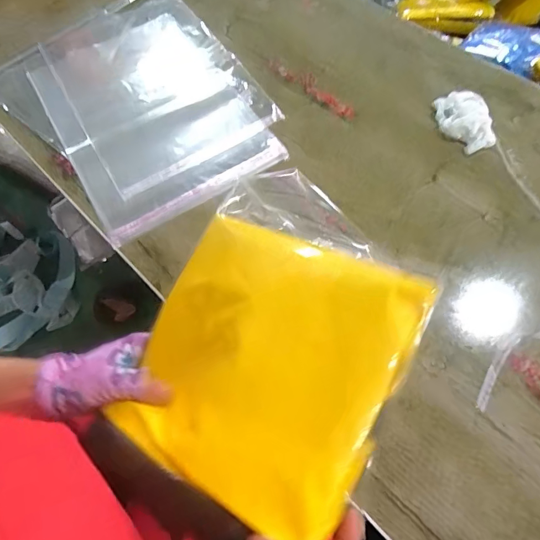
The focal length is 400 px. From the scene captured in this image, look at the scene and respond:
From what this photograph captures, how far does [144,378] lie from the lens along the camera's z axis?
0.345 m

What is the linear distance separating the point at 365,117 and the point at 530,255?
0.291m

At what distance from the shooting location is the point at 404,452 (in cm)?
38.8

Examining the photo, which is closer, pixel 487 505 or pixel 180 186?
pixel 487 505

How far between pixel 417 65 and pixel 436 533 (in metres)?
0.616

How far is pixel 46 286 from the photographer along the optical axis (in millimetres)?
973

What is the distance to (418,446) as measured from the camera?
0.391 meters

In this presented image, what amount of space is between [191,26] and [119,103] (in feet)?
0.666

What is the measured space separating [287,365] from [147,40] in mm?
652

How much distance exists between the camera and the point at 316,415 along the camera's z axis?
10.64 inches

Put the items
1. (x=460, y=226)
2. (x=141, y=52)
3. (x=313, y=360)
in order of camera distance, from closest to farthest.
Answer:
(x=313, y=360), (x=460, y=226), (x=141, y=52)

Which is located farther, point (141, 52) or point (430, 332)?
point (141, 52)

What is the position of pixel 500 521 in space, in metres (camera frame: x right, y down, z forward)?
(0.205, 0.223, 0.361)

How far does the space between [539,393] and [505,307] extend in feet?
0.309

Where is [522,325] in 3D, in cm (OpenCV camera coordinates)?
(27.7, 6.0, 43.9)

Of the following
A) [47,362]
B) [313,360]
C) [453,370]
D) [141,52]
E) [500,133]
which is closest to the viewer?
[313,360]

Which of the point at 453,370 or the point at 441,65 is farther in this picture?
the point at 441,65

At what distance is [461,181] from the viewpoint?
1.709ft

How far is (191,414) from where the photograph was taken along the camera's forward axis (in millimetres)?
302

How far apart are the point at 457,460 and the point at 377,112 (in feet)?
1.518

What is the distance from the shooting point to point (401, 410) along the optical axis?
402mm

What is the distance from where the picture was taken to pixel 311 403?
27.4 centimetres

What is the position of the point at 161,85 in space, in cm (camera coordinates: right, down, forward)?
(-17.1, -29.1, 62.6)
